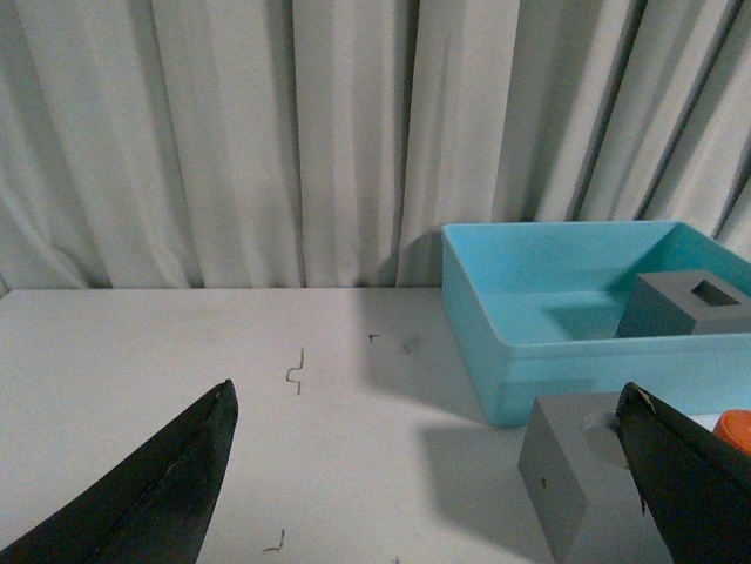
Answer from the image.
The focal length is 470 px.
Q1. To get my fingers lined up with the round-recess cube located at x=575, y=469, which way and how far do I move sideways? Report lengths in inches.
A1. 4.6 right

Q2. i need the depth for the round-recess cube located at x=575, y=469
Report lengths in inches. Just the number.
A2. 11.6

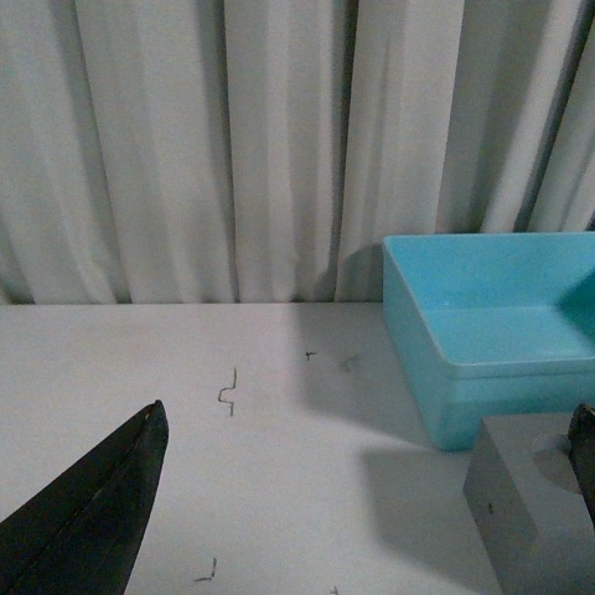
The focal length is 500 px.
Q3. To get my fingers lined up with the round-recess cube located at x=531, y=513, which way and how far do I move sideways? Report lengths in inches.
A3. 4.6 right

Q4. i need the depth for the round-recess cube located at x=531, y=513
Report lengths in inches. Just the number.
A4. 11.2

